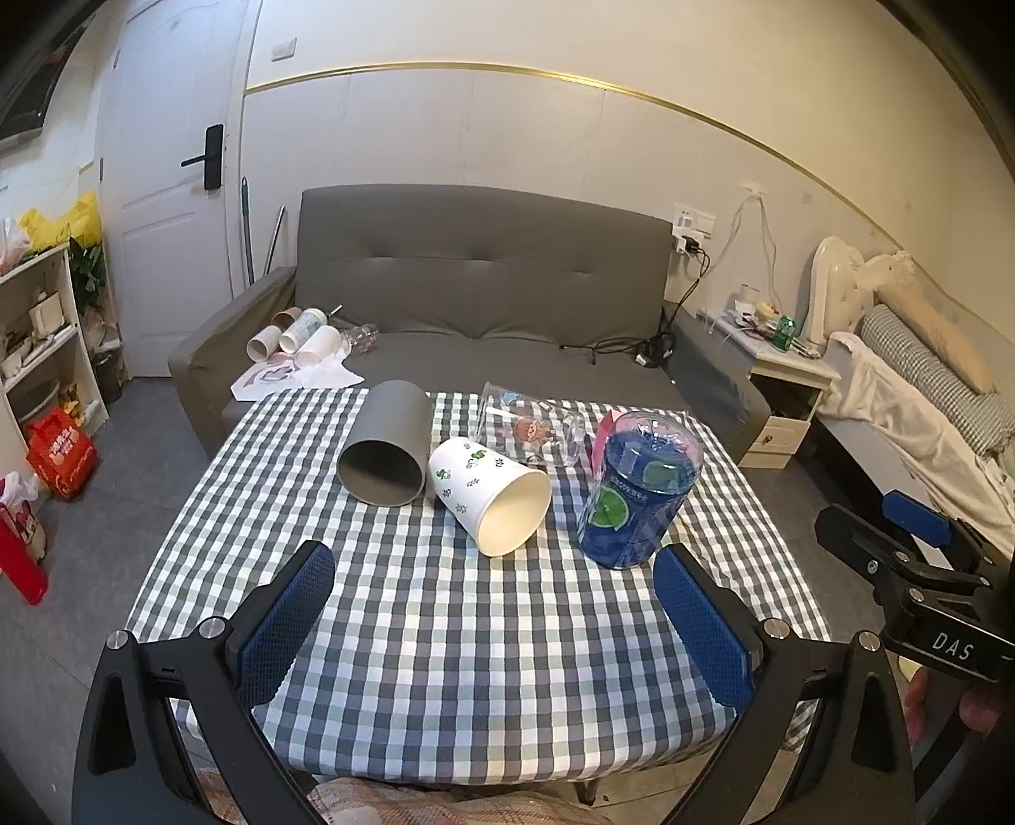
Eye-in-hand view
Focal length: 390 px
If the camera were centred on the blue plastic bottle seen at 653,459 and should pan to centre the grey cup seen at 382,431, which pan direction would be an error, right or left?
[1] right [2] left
1

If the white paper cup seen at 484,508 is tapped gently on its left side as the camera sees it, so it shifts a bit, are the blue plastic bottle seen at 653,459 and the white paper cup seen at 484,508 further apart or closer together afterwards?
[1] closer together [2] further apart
1

